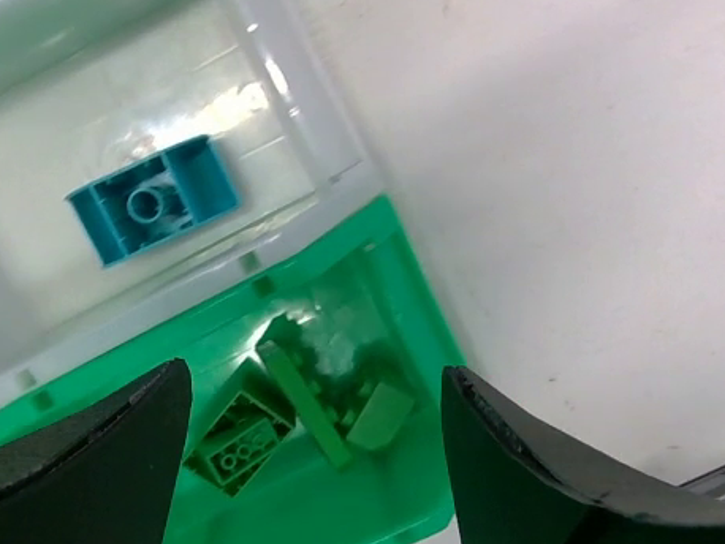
How far the fingers are from the small green lego at pixel x=250, y=418? Report lengths in inches. Round it. Say it as you would aloud.
six inches
Estimate the camera's range to the green container at pixel x=311, y=521. Report lengths in inches. Round it. Say it as you would aloud.
ten inches
